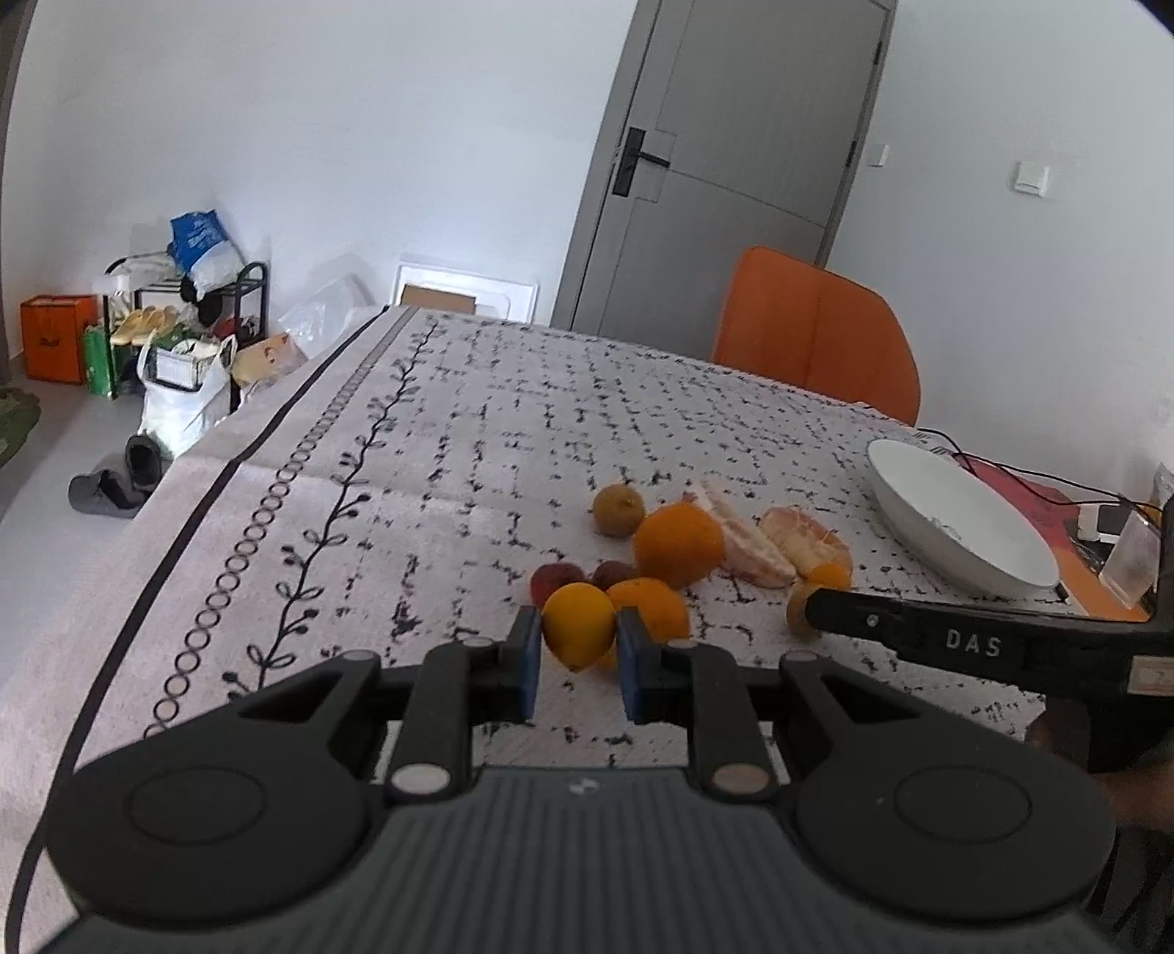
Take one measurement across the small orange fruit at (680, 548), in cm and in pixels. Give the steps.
Actual size ≈ 3.8 cm
Edge pixels: (660, 508), (696, 581)
Size in the image = sqrt((696 - 660)^2 + (581 - 508)^2) = 81 px
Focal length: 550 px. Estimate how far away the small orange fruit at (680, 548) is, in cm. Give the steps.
Depth = focal length * actual size / size in the image = 550 * 3.8 / 81 = 25.8 cm
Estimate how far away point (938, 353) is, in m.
1.17
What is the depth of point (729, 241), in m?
1.65
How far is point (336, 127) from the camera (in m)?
1.32
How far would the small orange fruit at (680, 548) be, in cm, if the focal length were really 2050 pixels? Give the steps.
Depth = focal length * actual size / size in the image = 2050 * 3.8 / 81 = 96.2 cm
